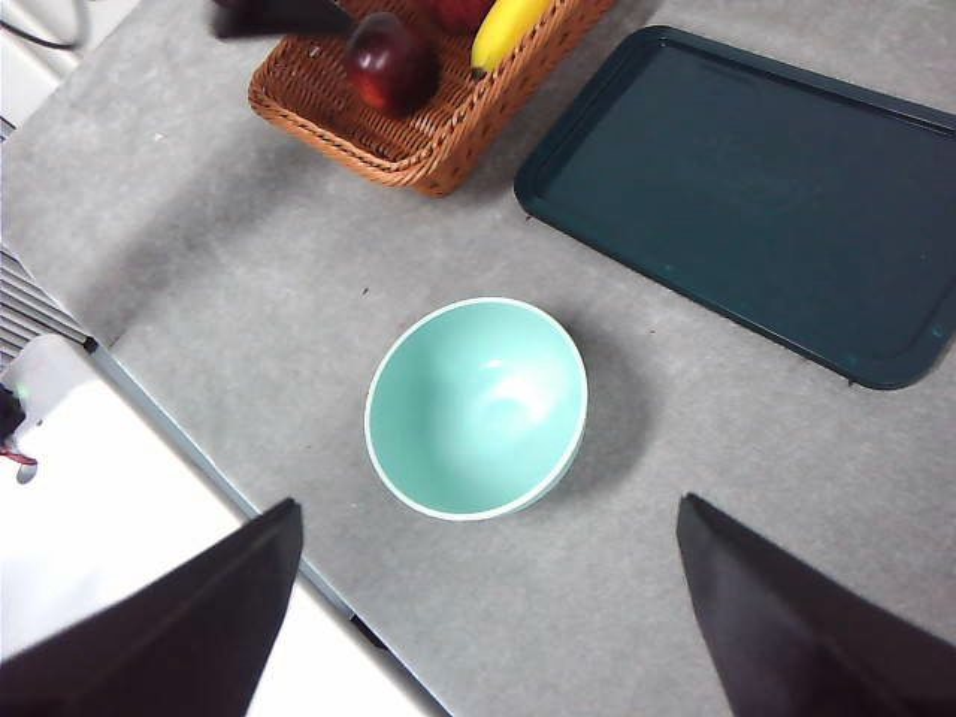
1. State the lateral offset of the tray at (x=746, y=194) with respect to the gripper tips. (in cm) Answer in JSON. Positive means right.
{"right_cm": 15}
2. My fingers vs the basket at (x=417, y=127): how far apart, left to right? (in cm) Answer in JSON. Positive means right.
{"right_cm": -5}
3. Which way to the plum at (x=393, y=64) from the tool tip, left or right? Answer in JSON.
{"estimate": "left"}
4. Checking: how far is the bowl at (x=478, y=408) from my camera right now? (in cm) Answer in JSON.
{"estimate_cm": 40}
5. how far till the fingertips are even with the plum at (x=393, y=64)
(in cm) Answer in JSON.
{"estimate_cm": 40}
